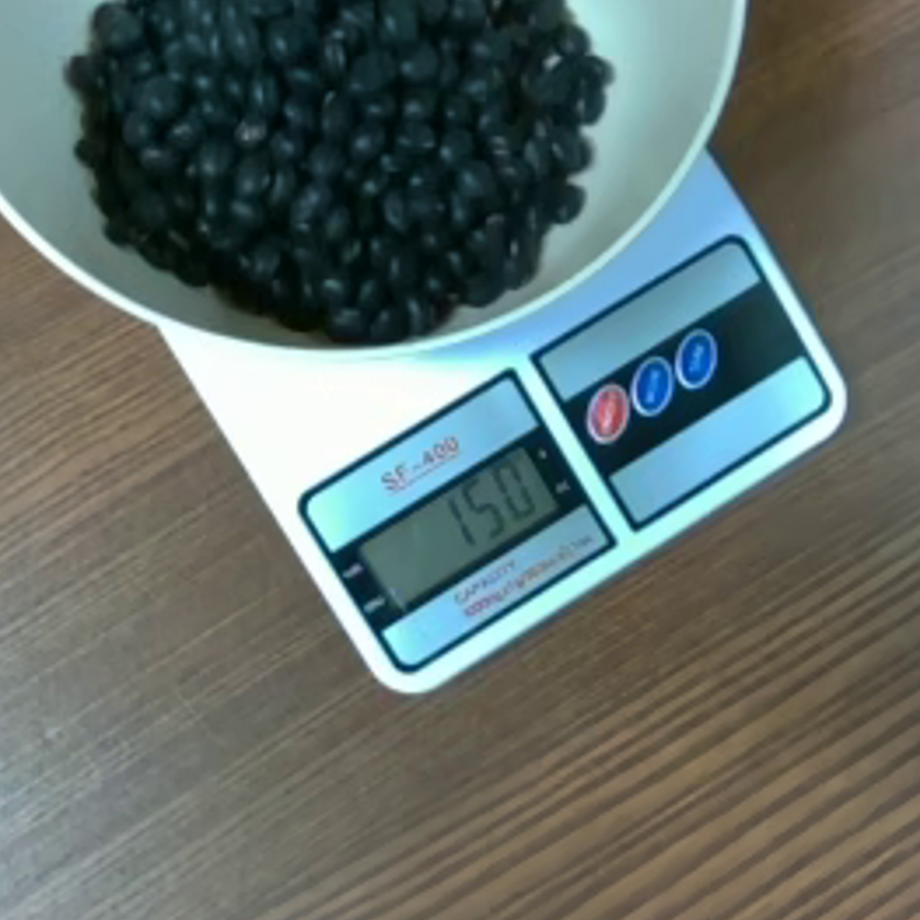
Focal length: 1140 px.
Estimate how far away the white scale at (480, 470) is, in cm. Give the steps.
Physical span: about 15.2 cm
Opposite edges: (281, 526), (758, 233)
Apparent span = sqrt((758 - 281)^2 + (526 - 233)^2) = 560 px
Distance from the camera = focal length * physical span / apparent span = 1140 * 15.2 / 560 = 30.9 cm
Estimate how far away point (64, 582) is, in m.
0.314
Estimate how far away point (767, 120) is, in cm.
33.8
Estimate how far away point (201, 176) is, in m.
0.263
